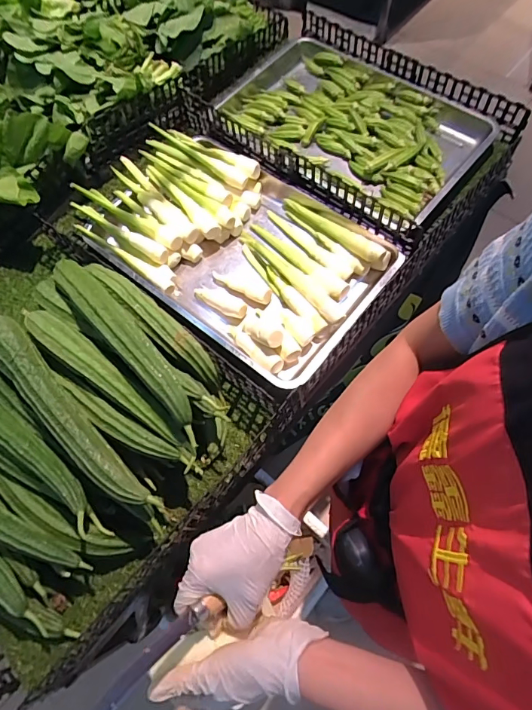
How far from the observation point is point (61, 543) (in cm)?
63.3

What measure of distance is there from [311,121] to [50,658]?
3.703 feet

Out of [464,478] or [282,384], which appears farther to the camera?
[282,384]

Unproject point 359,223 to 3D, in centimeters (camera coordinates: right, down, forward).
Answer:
(18.9, -26.5, 87.0)

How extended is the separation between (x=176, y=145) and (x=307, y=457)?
793mm

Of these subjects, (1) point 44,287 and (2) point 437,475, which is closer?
(2) point 437,475

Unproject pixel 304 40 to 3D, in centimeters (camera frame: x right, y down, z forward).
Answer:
(9.1, -73.9, 101.5)

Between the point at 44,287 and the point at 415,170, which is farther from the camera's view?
the point at 415,170

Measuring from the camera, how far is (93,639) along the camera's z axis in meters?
0.63

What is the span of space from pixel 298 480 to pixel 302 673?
0.15m

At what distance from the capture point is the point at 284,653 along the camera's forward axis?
1.195ft

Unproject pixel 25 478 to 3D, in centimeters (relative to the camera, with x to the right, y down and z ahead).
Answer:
(-36.2, 18.6, 64.9)

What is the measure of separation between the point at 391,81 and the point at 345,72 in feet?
0.34

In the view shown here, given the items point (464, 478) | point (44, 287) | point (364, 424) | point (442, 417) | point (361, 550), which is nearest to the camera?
point (464, 478)

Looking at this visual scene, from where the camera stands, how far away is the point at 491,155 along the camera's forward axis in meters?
0.91

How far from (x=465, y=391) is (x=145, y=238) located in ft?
2.34

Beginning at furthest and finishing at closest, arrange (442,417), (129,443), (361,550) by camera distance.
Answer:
(129,443)
(361,550)
(442,417)

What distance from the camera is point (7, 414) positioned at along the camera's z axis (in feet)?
2.11

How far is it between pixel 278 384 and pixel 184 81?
70.7 centimetres

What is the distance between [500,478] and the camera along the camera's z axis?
27.4 cm

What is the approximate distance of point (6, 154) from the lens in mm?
809

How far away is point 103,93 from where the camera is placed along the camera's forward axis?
2.807 feet

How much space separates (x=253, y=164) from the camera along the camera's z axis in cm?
93.0
